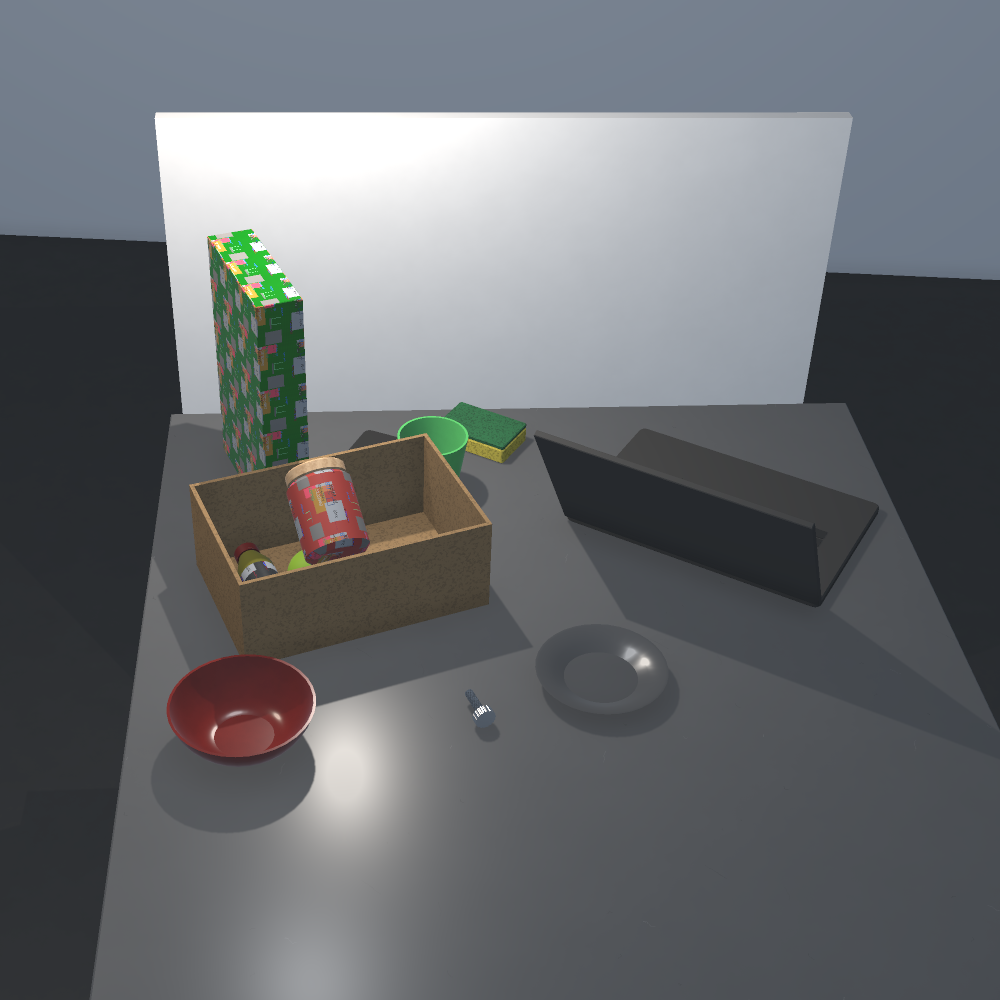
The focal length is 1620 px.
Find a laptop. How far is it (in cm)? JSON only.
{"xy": [711, 514], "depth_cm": 184.5}
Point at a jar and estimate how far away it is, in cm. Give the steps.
Location: (326, 510)
Opposite edges: (311, 460), (339, 557)
Size in the image = sqrt((339 - 311)**2 + (557 - 460)**2) = 101 px
True size ~ 11.6 cm
Distance = focal length * true size / size in the image = 1620 * 11.6 / 101 = 186.1 cm
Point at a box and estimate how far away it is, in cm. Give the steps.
Location: (258, 354)
Opposite edges: (251, 229), (270, 466)
Size in the image = sqrt((270 - 251)**2 + (466 - 229)**2) = 238 px
True size ~ 29.3 cm
Distance = focal length * true size / size in the image = 1620 * 29.3 / 238 = 199.4 cm
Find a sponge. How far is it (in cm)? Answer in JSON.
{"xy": [489, 431], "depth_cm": 217.5}
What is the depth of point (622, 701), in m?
1.792
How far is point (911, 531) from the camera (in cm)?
358.8
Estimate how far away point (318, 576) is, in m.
1.793
